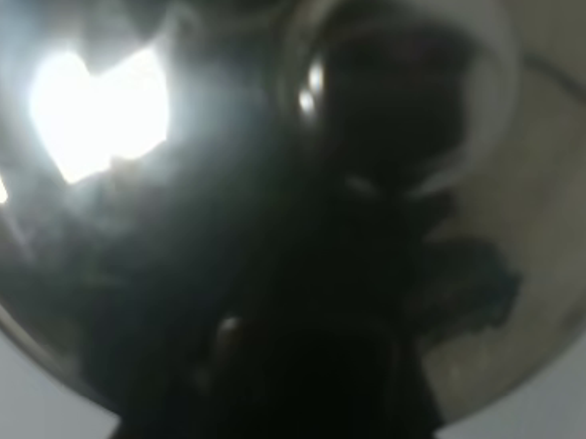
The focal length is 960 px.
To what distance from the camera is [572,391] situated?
32.2cm

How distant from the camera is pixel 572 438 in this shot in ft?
1.066

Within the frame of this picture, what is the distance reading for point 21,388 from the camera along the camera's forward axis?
247 mm

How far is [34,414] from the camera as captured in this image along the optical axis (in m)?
0.250

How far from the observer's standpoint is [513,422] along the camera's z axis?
314mm
